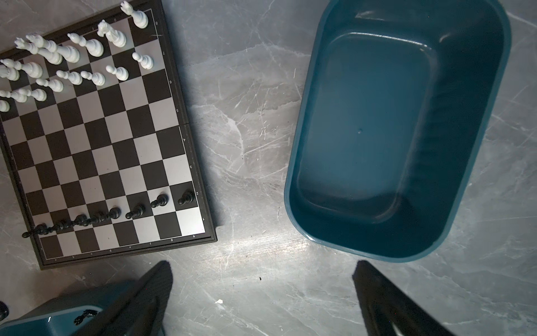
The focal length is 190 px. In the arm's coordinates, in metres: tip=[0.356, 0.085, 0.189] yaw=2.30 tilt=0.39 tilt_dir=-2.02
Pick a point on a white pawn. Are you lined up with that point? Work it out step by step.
White pawn: pixel (120, 71)
Going straight down, the gripper lands at: (279, 186)
Offset right in the image ≈ -0.208 m
Offset up in the image ≈ 0.146 m
Image right, in the arm's axes = (cos(yaw), sin(yaw)) = (cos(2.30), sin(2.30)) = (-0.666, 0.746)
Image up, in the arm's axes = (-sin(yaw), cos(yaw)) = (-0.746, -0.666)
Move = offset right × image right + offset up × image up = -0.208 × (-0.666, 0.746) + 0.146 × (-0.746, -0.666) = (0.030, -0.252) m
New position = tip + move = (0.356, 0.085) + (0.030, -0.252) = (0.386, -0.167) m
Distance to move = √(0.030² + (-0.252)²) = 0.254 m
Lined up (within 0.02 m)? 0.254 ≥ 0.02, so no
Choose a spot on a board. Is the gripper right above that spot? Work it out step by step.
Board: pixel (98, 147)
Going straight down, the gripper lands at: (279, 186)
Offset right in the image ≈ -0.262 m
Offset up in the image ≈ 0.052 m
Image right, in the arm's axes = (cos(yaw), sin(yaw)) = (cos(2.30), sin(2.30)) = (-0.666, 0.746)
Image up, in the arm's axes = (-sin(yaw), cos(yaw)) = (-0.746, -0.666)
Move = offset right × image right + offset up × image up = -0.262 × (-0.666, 0.746) + 0.052 × (-0.746, -0.666) = (0.136, -0.230) m
New position = tip + move = (0.356, 0.085) + (0.136, -0.230) = (0.492, -0.145) m
Distance to move = √(0.136² + (-0.230)²) = 0.267 m
Lined up (within 0.02 m)? 0.267 ≥ 0.02, so no
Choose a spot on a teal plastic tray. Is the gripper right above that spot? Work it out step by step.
Teal plastic tray: pixel (407, 63)
Going straight down, the gripper lands at: (279, 186)
Offset right in the image ≈ 0.153 m
Offset up in the image ≈ 0.147 m
Image right, in the arm's axes = (cos(yaw), sin(yaw)) = (cos(2.30), sin(2.30)) = (-0.666, 0.746)
Image up, in the arm's axes = (-sin(yaw), cos(yaw)) = (-0.746, -0.666)
Move = offset right × image right + offset up × image up = 0.153 × (-0.666, 0.746) + 0.147 × (-0.746, -0.666) = (-0.212, 0.016) m
New position = tip + move = (0.356, 0.085) + (-0.212, 0.016) = (0.144, 0.101) m
Distance to move = √((-0.212)² + 0.016²) = 0.213 m
Lined up (within 0.02 m)? 0.213 ≥ 0.02, so no
